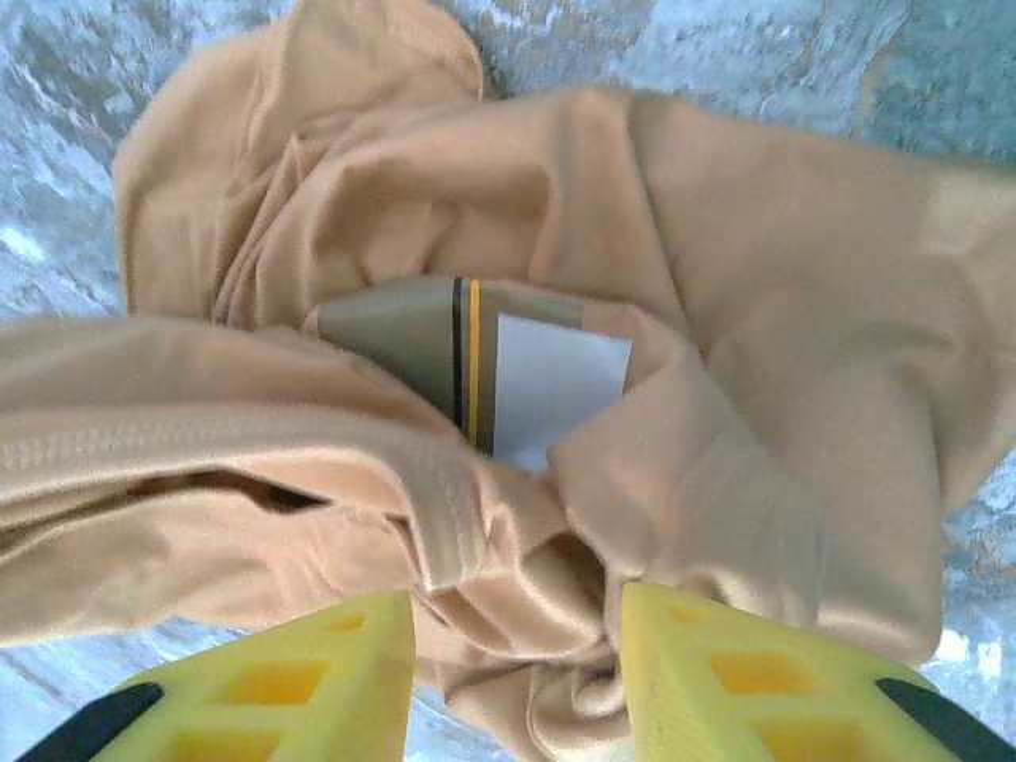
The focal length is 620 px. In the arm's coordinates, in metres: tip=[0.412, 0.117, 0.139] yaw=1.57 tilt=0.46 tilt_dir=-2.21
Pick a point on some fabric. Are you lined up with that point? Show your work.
Fabric: at (781, 277)
Where the gripper would land: (592, 511)
Gap right in the picture ≈ 0.038 m
Gap up in the picture ≈ 0.048 m
Picture right, in the arm's axes = (cos(yaw), sin(yaw)) = (cos(1.57), sin(1.57)) = (0.001, 1.000)
Picture up, in the arm's axes = (-sin(yaw), cos(yaw)) = (-1.000, 0.001)
Move = gap right × picture right + gap up × picture up = 0.038 × (0.001, 1.000) + 0.048 × (-1.000, 0.001) = (-0.048, 0.038) m
New position = tip + move = (0.412, 0.117) + (-0.048, 0.038) = (0.364, 0.155) m
Length of the move = √((-0.048)² + 0.038²) = 0.061 m
Lined up (within 0.02 m)? 0.061 ≥ 0.02, so no
